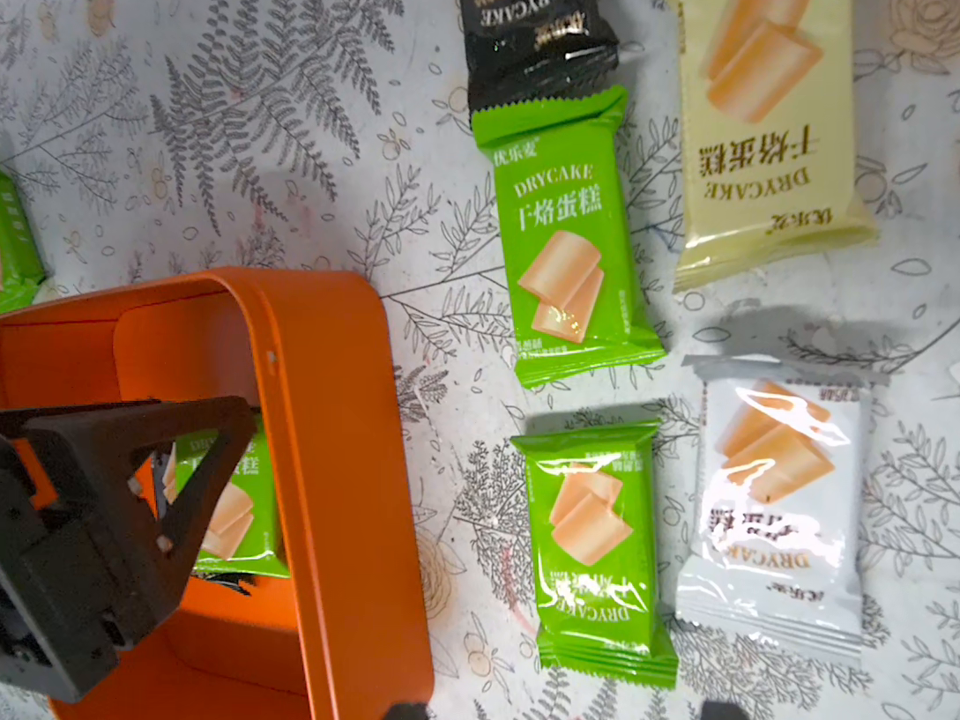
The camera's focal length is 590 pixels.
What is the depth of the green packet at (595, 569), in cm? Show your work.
True span ≈ 8.0 cm
Endpoints: (584, 429), (604, 676)
Apparent span = √((604 - 584)² + (676 - 429)²) = 248 px
Distance from the camera = focal length × true span / apparent span = 590 × 8.0 / 248 = 19.0 cm
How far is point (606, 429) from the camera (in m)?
0.19
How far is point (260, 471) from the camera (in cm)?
24.2
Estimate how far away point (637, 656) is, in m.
0.20
